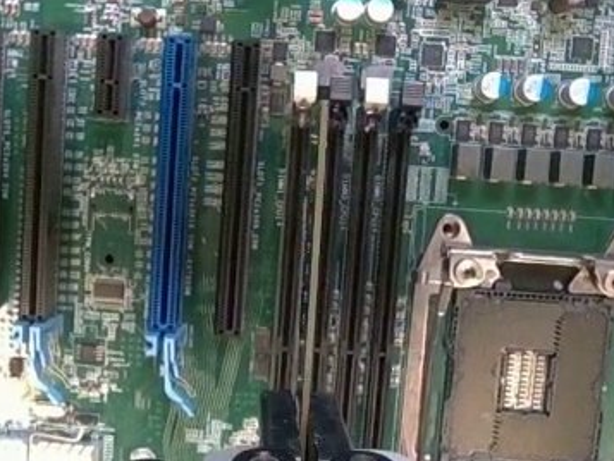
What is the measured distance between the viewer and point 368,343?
21.7 cm

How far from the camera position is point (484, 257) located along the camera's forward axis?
0.705 ft

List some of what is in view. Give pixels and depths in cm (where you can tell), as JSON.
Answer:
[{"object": "CPU socket", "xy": [535, 363], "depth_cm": 22.2}, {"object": "ram", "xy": [317, 234]}, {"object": "motherboard", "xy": [107, 270], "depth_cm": 21.1}]

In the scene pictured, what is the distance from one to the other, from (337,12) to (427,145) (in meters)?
0.049

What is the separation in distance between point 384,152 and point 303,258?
0.136ft

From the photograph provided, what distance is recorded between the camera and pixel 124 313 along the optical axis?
212 millimetres

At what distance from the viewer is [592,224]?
8.69 inches

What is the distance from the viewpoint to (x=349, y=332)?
0.215 m

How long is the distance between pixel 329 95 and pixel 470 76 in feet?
0.160

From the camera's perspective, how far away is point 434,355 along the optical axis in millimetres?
220

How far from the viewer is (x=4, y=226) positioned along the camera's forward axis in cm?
20.6

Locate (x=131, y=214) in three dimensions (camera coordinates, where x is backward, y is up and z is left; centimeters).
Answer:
(-21.0, 0.5, 5.5)

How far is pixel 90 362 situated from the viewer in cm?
21.2

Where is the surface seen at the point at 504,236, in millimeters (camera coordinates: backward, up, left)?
(-219, -2, -61)

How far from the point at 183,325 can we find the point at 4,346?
5.9 cm
